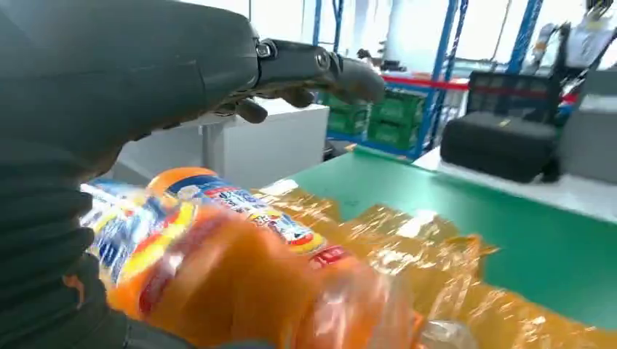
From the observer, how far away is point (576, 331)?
259 millimetres

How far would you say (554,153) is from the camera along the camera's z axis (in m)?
0.734
